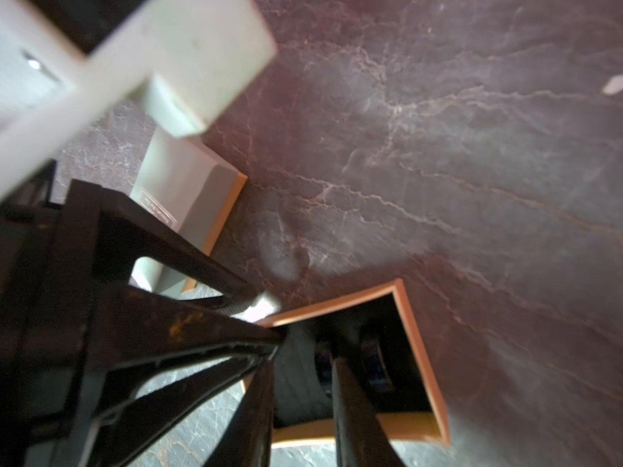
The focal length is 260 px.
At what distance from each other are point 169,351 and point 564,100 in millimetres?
149

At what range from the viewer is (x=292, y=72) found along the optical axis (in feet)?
0.458

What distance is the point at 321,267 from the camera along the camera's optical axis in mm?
131

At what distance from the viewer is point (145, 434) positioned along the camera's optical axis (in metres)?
0.085

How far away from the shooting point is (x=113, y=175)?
0.199m

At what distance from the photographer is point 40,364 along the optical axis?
47 mm

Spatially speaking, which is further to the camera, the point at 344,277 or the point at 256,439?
the point at 344,277

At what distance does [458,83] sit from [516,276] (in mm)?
74

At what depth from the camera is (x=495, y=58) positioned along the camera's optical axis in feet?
0.346

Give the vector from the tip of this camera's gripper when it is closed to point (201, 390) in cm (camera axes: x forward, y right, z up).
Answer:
(0.4, -3.8, -0.8)

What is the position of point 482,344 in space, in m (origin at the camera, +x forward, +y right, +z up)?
(0.105, 0.065, -0.040)

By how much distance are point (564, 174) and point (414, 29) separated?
8.1cm

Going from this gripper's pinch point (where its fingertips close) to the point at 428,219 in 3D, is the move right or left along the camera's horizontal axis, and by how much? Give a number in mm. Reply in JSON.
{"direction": "right", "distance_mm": 54}

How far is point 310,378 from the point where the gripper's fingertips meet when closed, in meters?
0.022

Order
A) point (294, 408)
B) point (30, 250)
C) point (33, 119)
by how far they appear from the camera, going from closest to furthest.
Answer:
point (33, 119), point (30, 250), point (294, 408)

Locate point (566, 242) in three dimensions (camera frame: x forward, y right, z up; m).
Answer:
(0.097, 0.089, -0.003)

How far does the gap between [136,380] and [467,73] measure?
14.9 cm

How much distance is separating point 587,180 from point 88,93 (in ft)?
0.468

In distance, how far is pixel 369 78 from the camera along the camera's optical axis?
124mm

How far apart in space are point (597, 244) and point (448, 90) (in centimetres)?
7.3

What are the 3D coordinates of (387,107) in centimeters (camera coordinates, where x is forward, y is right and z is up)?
(12.1, 3.4, 5.4)

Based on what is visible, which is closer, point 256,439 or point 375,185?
point 256,439

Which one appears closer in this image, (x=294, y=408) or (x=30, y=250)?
(x=30, y=250)

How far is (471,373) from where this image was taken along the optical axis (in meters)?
0.107

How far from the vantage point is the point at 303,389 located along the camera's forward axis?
0.117 meters

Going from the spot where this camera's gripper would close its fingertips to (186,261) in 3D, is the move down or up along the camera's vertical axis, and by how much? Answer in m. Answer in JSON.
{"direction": "up", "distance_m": 0.038}

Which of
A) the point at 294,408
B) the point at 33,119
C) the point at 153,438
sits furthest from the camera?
the point at 294,408
